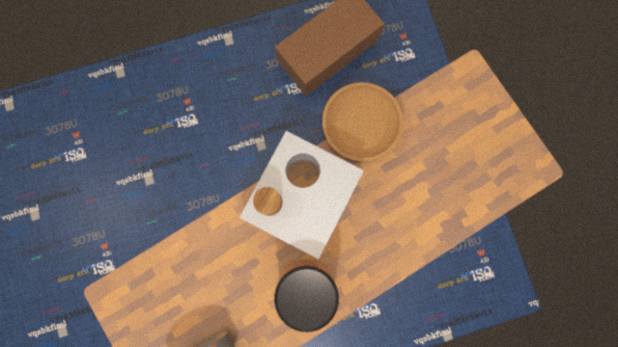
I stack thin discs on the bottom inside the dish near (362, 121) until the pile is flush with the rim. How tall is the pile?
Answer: About 1.7 cm
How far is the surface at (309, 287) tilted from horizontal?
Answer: About 0°
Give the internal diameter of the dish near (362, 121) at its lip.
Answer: About 10.3 cm
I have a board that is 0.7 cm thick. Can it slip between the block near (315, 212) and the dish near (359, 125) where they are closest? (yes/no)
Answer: Yes
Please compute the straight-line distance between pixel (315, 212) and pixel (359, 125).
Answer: About 15.4 cm
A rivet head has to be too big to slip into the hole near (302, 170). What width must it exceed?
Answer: About 4.5 cm
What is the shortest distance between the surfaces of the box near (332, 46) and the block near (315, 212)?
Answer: About 7.0 cm
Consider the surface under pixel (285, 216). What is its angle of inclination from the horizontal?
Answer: About 1°
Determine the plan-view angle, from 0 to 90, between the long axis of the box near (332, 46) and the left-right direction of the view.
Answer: About 38°
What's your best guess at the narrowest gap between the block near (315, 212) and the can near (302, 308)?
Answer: About 0.7 cm
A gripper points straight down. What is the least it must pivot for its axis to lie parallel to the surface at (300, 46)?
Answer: About 90°
